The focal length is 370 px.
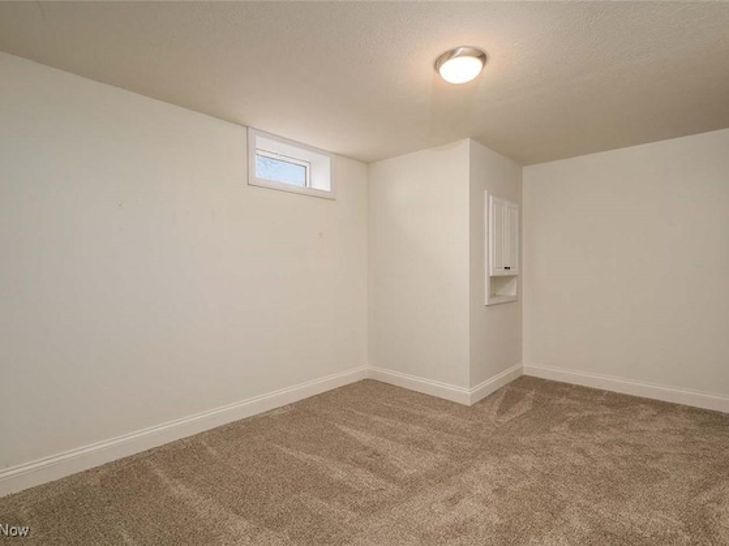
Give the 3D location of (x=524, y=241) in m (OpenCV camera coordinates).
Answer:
(1.84, -0.36, 4.18)

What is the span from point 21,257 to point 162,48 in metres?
1.38

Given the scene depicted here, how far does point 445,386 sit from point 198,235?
8.12 ft

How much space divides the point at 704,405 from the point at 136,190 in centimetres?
477

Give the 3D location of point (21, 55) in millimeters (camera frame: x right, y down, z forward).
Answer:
(-1873, -1192, 2089)

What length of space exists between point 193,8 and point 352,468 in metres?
2.52

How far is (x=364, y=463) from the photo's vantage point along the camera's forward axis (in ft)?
7.49

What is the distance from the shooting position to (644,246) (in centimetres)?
339

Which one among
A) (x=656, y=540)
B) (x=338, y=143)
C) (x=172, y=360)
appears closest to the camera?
(x=656, y=540)

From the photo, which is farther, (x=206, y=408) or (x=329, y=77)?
(x=206, y=408)

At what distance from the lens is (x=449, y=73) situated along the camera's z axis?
2.06 m

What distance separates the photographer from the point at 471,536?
1629 millimetres

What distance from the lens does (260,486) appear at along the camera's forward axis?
81.3 inches

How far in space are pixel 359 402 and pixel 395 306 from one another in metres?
1.04

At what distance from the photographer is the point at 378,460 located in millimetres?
2311

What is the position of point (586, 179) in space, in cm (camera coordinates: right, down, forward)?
(227, -96, 372)

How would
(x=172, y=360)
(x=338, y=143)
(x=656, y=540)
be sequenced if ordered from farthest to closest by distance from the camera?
1. (x=338, y=143)
2. (x=172, y=360)
3. (x=656, y=540)

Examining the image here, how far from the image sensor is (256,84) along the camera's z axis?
93.3 inches

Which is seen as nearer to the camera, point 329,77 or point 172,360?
point 329,77

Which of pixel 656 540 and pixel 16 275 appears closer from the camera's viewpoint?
pixel 656 540

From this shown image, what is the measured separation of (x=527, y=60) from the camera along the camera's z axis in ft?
6.71

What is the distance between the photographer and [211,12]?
1.72 m

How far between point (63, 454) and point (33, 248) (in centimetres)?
121
